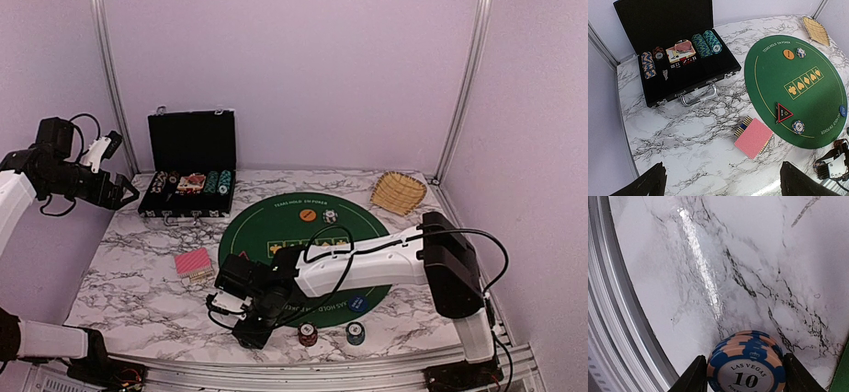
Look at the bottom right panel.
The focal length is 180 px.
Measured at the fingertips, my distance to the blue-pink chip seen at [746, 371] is 16 mm.
